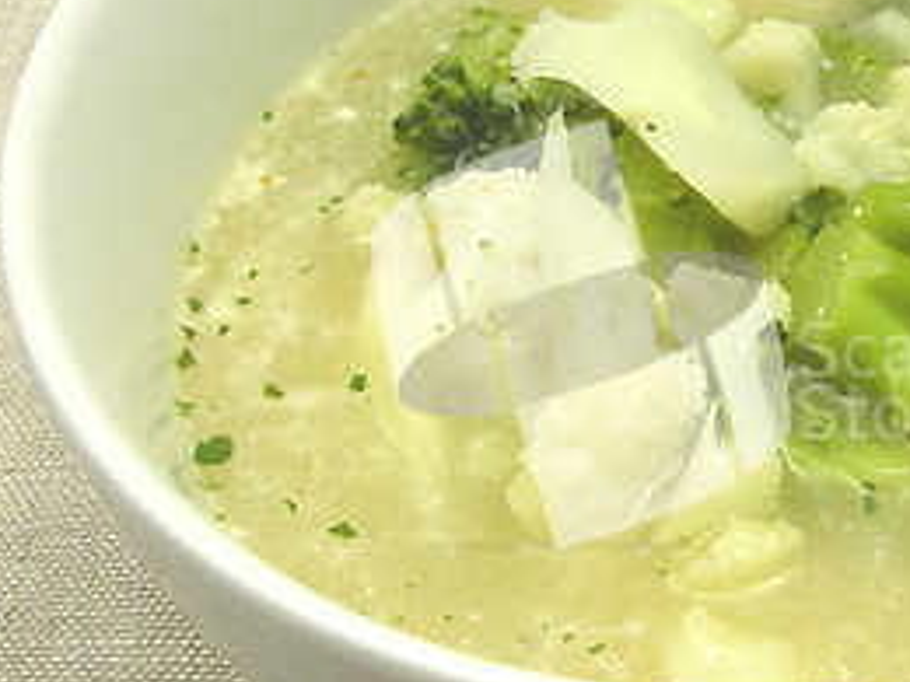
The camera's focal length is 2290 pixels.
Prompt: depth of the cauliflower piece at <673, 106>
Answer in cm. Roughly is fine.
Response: 23 cm

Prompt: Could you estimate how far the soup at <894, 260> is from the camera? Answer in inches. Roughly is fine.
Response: 9 in

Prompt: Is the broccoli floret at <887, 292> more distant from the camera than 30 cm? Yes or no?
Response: no

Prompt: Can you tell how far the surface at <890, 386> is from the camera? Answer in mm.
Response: 222 mm

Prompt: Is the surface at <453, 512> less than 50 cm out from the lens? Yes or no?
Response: yes

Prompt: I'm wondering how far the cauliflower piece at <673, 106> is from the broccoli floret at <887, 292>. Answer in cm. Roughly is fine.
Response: 3 cm

